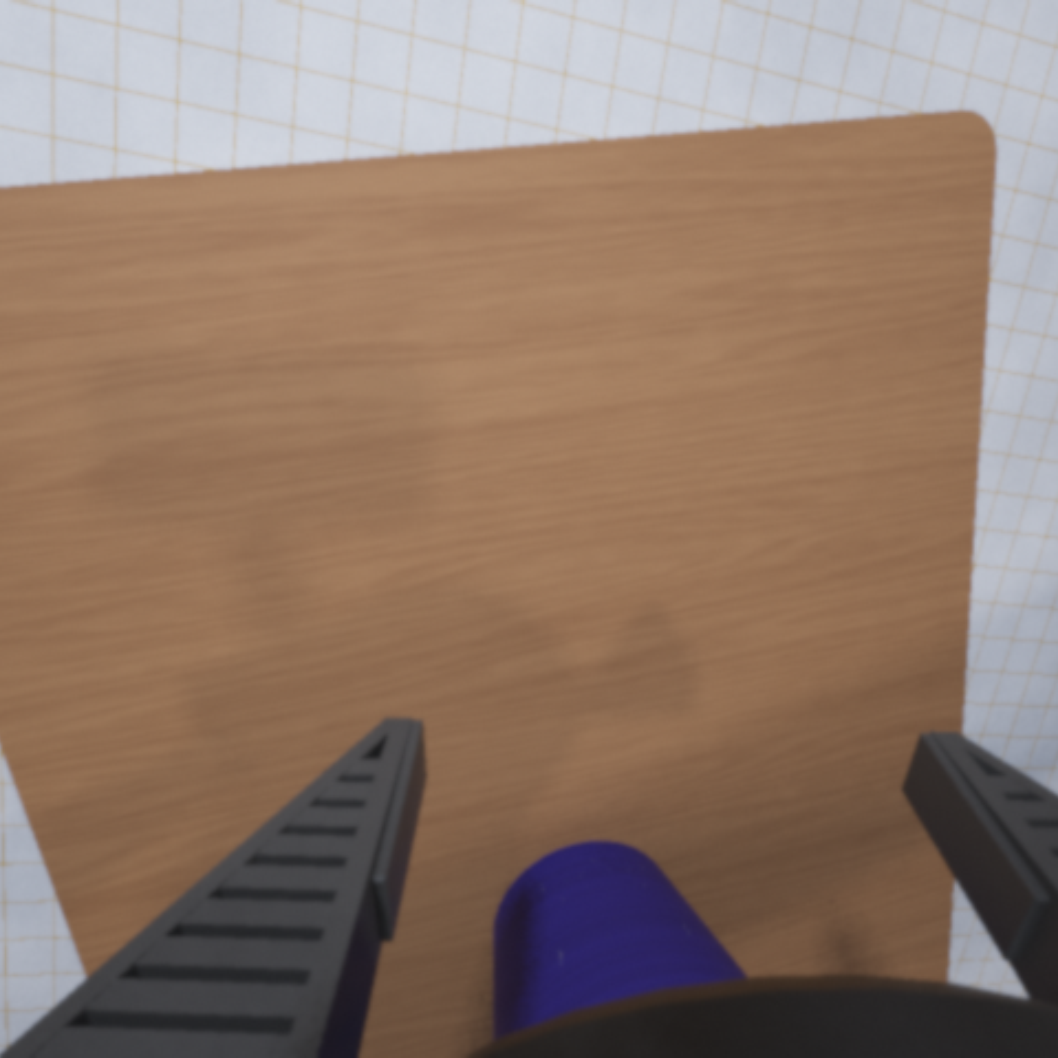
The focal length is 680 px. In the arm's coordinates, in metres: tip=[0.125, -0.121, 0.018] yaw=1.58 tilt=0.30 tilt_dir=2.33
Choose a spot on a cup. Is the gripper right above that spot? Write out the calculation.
Cup: at (596, 935)
Spot straight below the gripper: (538, 573)
Error right in the picture ≈ 0.008 m
Error up in the picture ≈ -0.086 m
Picture right, in the arm's axes = (cos(yaw), sin(yaw)) = (cos(1.58), sin(1.58)) = (-0.009, 1.000)
Picture up, in the arm's axes = (-sin(yaw), cos(yaw)) = (-1.000, -0.009)
Move = error right * picture right + error up * picture up = 0.008 * (-0.009, 1.000) + (-0.086) * (-1.000, -0.009) = (0.086, 0.009) m
New position = tip + move = (0.125, -0.121) + (0.086, 0.009) = (0.211, -0.112) m
Length of the move = sqrt(0.086^2 + 0.009^2) = 0.086 m
Lined up (within 0.02 m)? 0.086 >= 0.02, so no
